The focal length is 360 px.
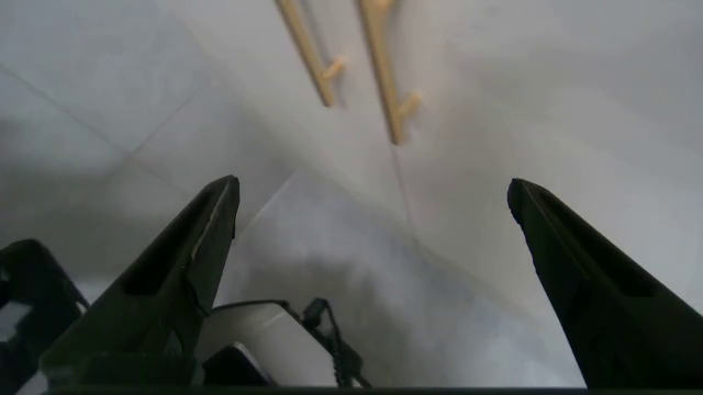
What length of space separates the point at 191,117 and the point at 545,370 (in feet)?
2.688

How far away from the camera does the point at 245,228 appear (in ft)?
3.125

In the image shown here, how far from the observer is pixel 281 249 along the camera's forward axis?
913 mm

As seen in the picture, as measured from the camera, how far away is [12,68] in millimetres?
467

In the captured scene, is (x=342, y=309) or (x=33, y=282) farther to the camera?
(x=342, y=309)

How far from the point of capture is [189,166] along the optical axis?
0.735 meters

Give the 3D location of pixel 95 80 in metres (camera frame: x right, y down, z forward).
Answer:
(-0.395, -0.173, 0.539)

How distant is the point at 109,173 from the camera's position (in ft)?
2.071

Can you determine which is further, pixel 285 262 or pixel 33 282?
pixel 285 262

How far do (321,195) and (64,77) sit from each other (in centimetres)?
57.1

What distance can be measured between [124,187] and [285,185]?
0.393m

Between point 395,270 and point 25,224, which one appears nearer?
point 25,224

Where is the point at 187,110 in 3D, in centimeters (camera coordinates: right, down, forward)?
(-31.0, -15.7, 66.6)

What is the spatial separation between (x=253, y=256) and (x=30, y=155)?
51.3cm

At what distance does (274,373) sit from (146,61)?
1.854 feet

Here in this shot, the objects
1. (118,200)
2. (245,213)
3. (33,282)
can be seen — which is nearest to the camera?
(33,282)

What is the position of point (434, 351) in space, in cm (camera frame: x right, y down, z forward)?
(17.1, 32.7, 72.2)

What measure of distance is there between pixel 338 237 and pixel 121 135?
1.647 feet

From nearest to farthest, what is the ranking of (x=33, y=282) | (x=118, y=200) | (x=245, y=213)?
(x=33, y=282)
(x=118, y=200)
(x=245, y=213)

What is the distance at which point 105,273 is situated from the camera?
0.738 metres

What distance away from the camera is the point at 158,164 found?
684 mm

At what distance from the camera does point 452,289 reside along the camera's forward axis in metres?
0.755

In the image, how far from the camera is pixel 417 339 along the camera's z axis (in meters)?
0.741
